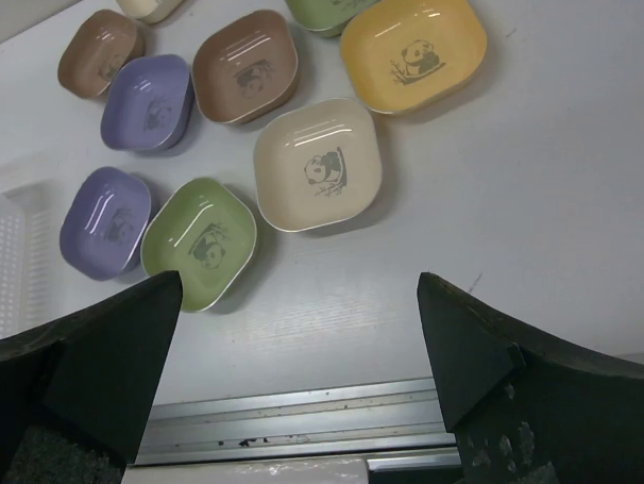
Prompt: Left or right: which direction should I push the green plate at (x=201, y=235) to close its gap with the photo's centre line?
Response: right

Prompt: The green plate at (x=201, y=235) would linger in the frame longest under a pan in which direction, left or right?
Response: left

